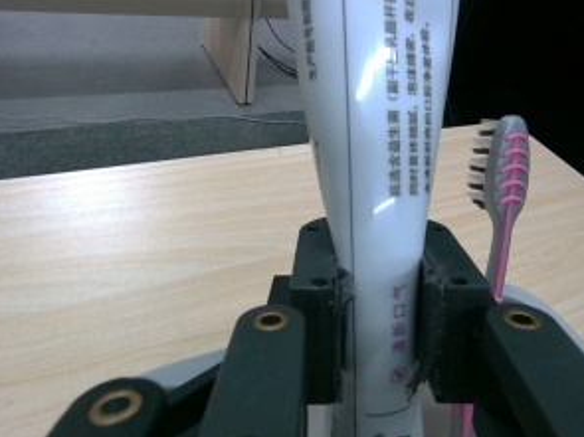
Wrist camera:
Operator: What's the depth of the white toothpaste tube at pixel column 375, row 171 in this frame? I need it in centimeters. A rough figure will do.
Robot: approximately 8 centimetres
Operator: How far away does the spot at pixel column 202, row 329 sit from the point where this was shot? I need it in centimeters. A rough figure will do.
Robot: approximately 25 centimetres
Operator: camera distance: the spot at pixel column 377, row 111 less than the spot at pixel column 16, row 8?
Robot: yes
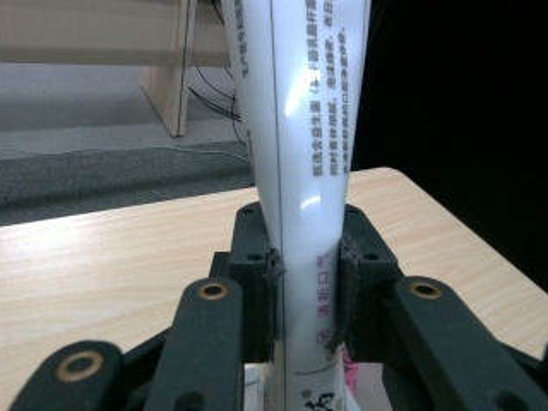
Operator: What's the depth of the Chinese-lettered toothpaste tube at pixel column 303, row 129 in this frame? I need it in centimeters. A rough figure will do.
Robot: approximately 8 centimetres
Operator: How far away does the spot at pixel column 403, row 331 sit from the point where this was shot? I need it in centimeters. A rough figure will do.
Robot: approximately 7 centimetres
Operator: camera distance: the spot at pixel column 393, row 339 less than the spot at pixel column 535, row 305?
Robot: yes
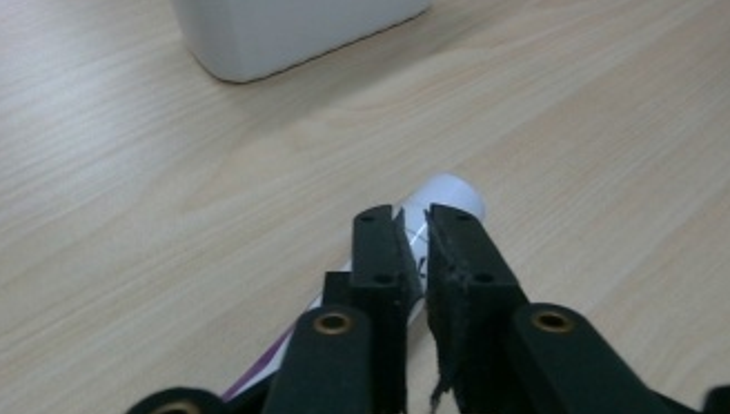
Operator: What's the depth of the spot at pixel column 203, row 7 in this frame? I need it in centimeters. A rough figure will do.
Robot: approximately 22 centimetres
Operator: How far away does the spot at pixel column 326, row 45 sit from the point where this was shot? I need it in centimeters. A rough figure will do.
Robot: approximately 26 centimetres
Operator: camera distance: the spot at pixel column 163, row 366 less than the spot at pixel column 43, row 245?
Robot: yes
